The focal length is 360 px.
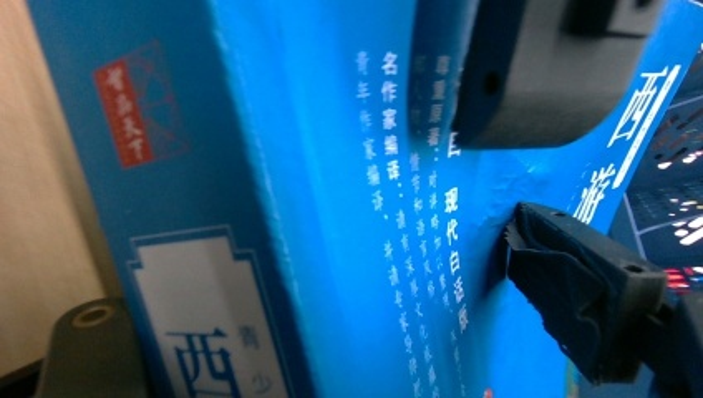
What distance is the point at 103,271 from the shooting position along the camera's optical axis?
0.08m

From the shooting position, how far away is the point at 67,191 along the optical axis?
7.4 cm

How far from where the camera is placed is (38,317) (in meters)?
0.07

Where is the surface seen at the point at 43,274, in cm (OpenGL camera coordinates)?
(-5.9, -1.5, -6.8)

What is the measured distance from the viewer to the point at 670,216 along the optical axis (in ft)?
1.08

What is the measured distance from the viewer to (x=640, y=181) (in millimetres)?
374

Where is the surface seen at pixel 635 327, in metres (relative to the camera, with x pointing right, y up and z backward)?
(0.052, -0.024, -0.065)

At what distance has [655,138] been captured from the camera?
1.179 ft

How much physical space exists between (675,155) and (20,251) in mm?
484

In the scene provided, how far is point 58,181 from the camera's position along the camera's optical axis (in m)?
0.07

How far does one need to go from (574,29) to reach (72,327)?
80 millimetres

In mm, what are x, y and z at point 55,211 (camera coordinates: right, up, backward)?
(-59, -3, -72)

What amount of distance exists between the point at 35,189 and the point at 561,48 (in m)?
0.09

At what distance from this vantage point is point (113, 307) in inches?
2.39

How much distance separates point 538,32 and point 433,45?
0.87 inches

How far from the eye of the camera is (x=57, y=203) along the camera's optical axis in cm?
7.2

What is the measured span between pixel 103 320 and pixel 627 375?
0.310ft
